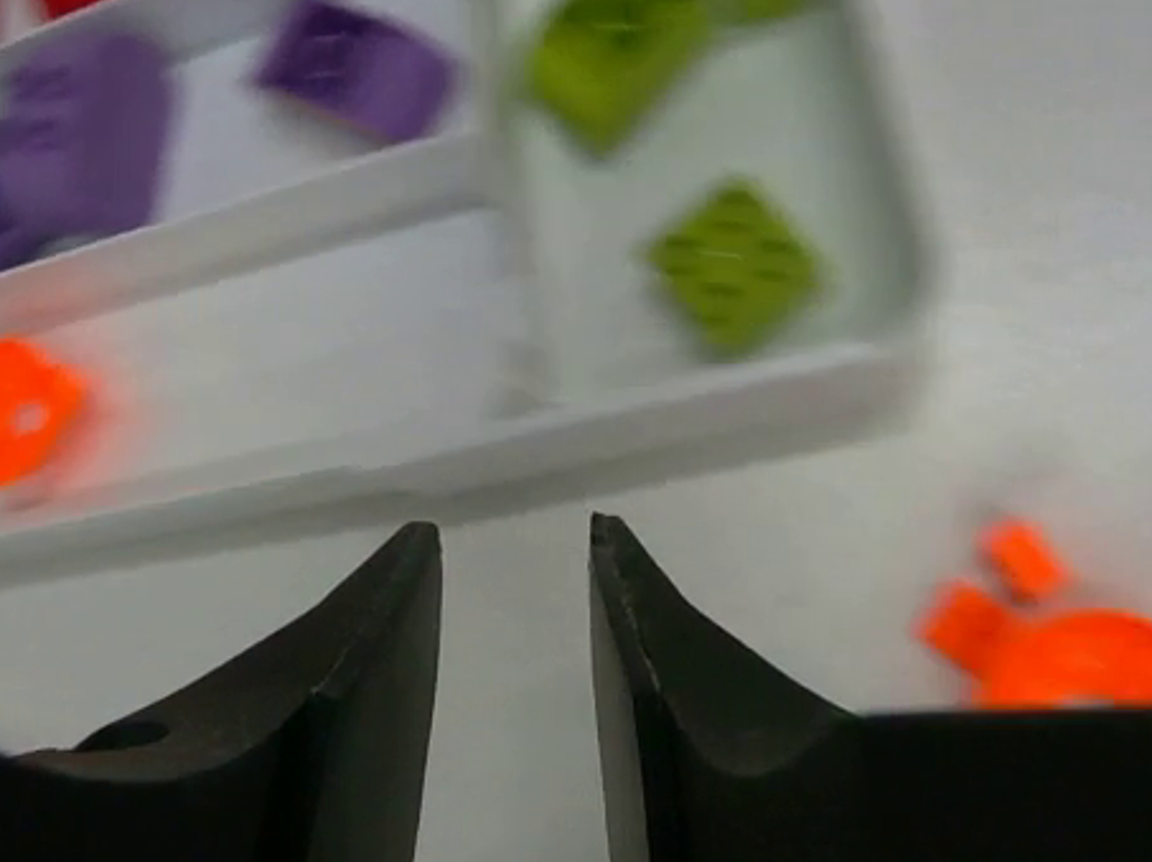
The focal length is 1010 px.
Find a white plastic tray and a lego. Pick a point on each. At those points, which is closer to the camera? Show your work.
White plastic tray: at (336, 321), depth ≈ 28.9 cm
Lego: at (733, 263), depth ≈ 23.2 cm
Comparison: 23.2 < 28.9
Answer: lego
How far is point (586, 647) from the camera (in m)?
0.249
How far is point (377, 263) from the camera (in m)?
0.288
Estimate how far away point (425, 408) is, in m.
0.273
